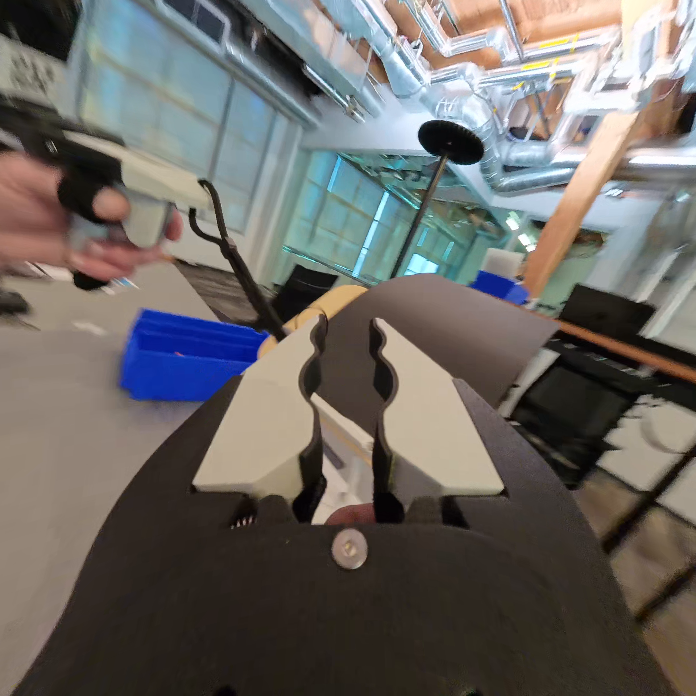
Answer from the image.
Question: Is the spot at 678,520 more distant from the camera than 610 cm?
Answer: No

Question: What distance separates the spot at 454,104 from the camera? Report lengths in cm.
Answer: 268.2 cm or so.

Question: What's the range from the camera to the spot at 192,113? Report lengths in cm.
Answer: The camera is 412.3 cm from the spot at 192,113.

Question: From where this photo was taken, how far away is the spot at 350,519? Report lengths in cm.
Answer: 35.9 cm or so.

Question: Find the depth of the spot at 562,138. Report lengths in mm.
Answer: It's 2422 mm away.

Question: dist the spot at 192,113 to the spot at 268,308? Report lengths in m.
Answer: Looks like 5.537 m.

